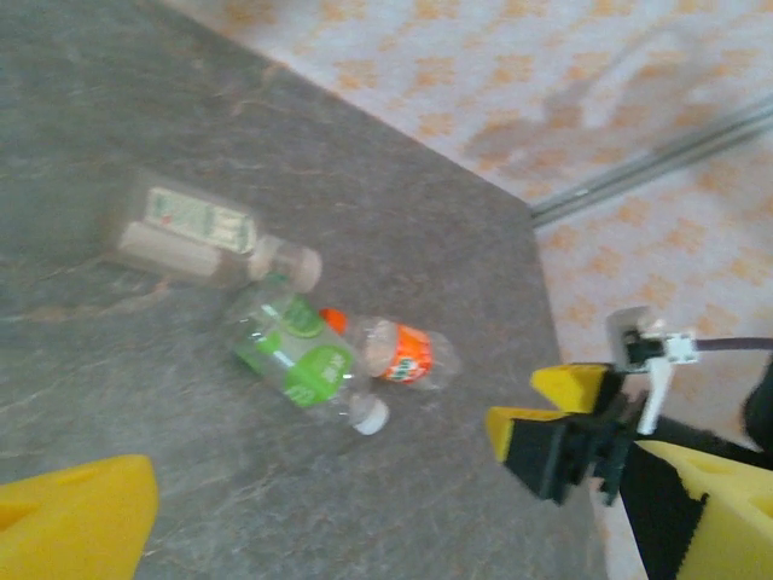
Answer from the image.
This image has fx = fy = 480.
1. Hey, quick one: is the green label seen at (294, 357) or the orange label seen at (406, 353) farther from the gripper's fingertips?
The orange label
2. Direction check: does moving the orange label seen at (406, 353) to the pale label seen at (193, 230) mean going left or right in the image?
Left
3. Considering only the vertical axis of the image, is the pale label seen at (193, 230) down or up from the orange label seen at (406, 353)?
Up
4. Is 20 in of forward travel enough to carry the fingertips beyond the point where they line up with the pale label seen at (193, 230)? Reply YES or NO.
YES
